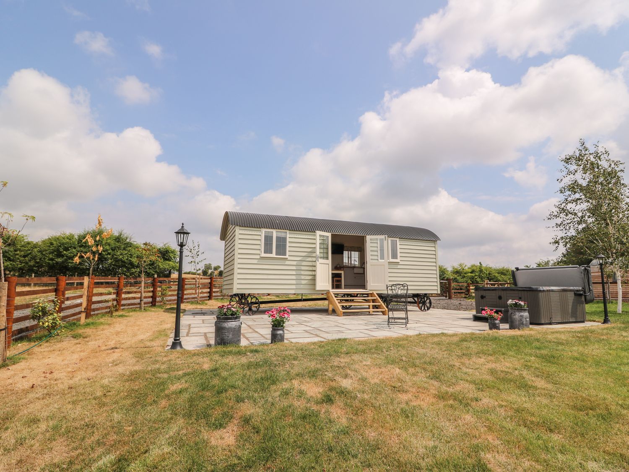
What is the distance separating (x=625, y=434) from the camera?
8.34ft

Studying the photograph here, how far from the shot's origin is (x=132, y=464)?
7.30 ft

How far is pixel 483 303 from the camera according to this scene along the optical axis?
9.54 meters

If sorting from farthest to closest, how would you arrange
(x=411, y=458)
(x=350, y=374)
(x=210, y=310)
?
(x=210, y=310) > (x=350, y=374) > (x=411, y=458)

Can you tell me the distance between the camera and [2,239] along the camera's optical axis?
18.1 ft

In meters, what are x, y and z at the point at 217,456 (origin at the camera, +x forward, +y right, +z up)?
(2.29, -0.71, -1.62)

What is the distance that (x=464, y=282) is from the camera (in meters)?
23.8

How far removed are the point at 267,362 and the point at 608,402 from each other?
12.4 ft

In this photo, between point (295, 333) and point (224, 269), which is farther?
point (224, 269)

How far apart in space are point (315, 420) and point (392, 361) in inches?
76.4

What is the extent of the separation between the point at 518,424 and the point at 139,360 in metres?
4.78

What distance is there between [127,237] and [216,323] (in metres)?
24.5

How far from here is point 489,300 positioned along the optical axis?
9.41 meters

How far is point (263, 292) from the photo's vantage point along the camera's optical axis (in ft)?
35.1

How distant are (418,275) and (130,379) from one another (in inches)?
442

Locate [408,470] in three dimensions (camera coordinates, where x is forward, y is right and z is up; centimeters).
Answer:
(211, 64, -158)

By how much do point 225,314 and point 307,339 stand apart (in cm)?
163

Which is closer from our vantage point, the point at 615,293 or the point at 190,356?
the point at 190,356

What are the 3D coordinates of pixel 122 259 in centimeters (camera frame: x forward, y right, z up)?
(2344, -1445, -180)

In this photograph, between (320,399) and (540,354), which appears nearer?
(320,399)

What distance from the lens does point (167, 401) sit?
10.3ft

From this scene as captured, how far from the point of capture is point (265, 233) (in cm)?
1095

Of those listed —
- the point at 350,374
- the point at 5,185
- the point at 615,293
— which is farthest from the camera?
the point at 615,293
